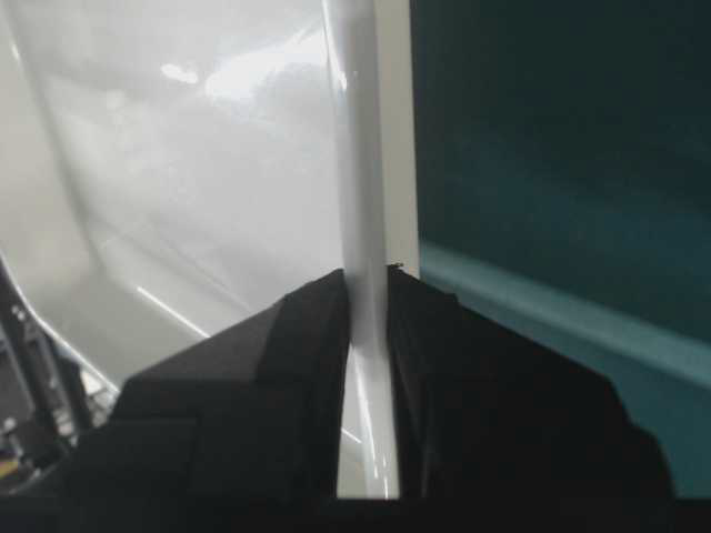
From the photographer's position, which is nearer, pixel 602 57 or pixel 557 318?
pixel 602 57

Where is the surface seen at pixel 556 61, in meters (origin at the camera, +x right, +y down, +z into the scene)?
(0.053, -0.055, 0.185)

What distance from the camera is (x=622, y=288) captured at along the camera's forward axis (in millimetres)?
199

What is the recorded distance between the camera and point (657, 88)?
168 millimetres

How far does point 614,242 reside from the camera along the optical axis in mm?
195

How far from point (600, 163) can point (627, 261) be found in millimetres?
28

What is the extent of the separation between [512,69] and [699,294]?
76 millimetres

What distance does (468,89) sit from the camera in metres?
0.210

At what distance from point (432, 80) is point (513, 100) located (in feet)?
0.098

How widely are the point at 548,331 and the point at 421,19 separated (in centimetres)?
10.3

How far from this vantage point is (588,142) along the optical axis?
0.188 meters

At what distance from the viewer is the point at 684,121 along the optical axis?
0.166 metres

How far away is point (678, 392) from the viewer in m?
0.200

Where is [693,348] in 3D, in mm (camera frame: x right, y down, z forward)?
(90, 19, 190)

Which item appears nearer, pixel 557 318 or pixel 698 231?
pixel 698 231

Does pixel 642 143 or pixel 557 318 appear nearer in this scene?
pixel 642 143

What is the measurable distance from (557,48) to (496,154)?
0.124 ft

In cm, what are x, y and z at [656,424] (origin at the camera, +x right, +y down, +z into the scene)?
(8.9, 4.3, 21.0)

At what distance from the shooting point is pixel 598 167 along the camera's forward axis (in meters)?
0.189

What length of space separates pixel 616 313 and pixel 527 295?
3.0 centimetres

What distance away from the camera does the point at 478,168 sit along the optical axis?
22.0 cm
